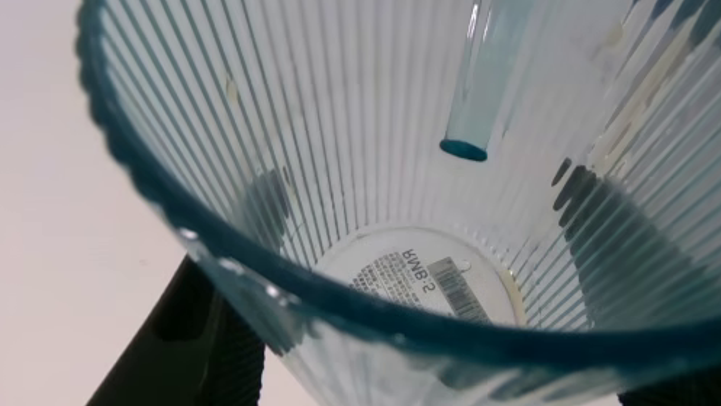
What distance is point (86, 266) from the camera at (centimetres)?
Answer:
36.1
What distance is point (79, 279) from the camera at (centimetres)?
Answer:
35.9
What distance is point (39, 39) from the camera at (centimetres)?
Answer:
40.7
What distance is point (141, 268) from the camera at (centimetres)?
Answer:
35.7
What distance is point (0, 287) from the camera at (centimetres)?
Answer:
36.1
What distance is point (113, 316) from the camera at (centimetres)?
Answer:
35.1
